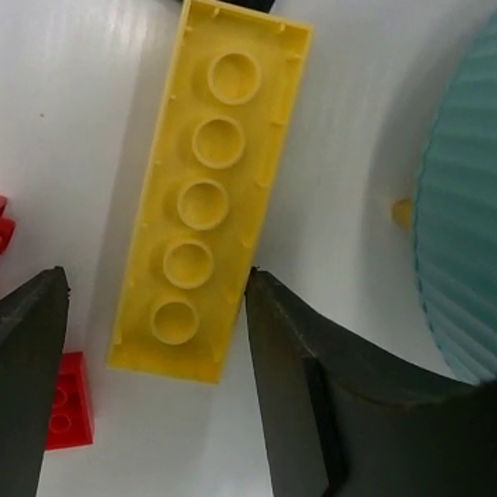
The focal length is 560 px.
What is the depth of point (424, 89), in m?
0.148
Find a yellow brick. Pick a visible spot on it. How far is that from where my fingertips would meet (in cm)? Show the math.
Where the fingertips would meet: pixel (155, 281), depth ≈ 14.9 cm
Yellow brick: pixel (236, 69), depth ≈ 13.4 cm
Ahead = object depth - fingertip depth = 13.4 - 14.9 = -1.5 cm
Right of the fingertips ≈ 2.0 cm
Down from the fingertips ≈ -5.3 cm
Total distance = √(ahead² + right² + down²) = √((-1.5)² + 2.0² + (-5.3)²) = 5.9 cm
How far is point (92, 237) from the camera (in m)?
0.150
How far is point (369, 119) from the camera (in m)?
0.149
